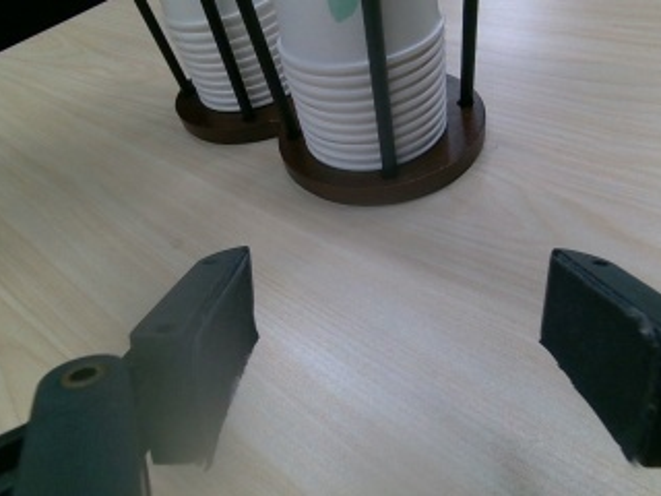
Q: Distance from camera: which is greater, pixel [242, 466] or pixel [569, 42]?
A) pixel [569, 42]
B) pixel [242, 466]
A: A) pixel [569, 42]
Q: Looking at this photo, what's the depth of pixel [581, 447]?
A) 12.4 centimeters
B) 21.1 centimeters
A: A) 12.4 centimeters
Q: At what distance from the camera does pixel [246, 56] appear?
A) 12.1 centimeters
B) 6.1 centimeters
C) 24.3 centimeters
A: C) 24.3 centimeters
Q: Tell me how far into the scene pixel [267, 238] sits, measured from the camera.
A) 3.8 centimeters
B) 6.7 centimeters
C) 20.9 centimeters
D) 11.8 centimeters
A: C) 20.9 centimeters
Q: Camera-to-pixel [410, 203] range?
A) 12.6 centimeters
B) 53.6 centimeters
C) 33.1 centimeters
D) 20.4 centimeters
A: D) 20.4 centimeters
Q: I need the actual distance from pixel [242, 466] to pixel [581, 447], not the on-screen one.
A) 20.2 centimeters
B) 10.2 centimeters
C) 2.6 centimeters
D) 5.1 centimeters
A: B) 10.2 centimeters
